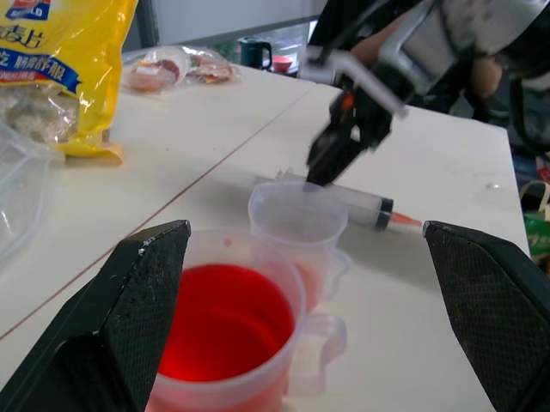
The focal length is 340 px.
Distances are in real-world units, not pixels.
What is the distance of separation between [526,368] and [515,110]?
317 millimetres

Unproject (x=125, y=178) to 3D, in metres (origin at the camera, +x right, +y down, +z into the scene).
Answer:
(-0.176, -0.034, 0.405)

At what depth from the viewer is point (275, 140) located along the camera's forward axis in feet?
1.694

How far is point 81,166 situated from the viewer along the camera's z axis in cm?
41.4

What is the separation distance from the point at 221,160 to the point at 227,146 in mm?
39

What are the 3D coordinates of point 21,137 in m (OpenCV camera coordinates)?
(-0.275, -0.075, 0.369)

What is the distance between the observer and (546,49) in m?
0.249

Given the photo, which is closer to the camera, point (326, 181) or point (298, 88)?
point (326, 181)

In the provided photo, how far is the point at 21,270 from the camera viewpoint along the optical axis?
285 millimetres

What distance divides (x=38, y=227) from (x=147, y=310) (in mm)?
324

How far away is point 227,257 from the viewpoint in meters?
0.206

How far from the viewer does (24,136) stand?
14.79 inches

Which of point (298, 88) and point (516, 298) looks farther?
point (298, 88)

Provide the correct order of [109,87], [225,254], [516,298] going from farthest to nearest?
[109,87]
[225,254]
[516,298]

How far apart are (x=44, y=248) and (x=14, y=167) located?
9.7cm

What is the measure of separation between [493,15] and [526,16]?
0.021 metres

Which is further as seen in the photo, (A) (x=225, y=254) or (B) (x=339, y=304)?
(B) (x=339, y=304)

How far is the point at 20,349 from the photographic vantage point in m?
0.233

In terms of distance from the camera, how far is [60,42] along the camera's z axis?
0.383 meters

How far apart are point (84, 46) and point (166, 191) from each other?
0.640 feet

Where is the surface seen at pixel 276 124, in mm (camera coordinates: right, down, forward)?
(4, -134, 558)

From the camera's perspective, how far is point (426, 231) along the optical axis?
100 millimetres

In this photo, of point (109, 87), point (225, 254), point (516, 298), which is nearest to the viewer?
point (516, 298)
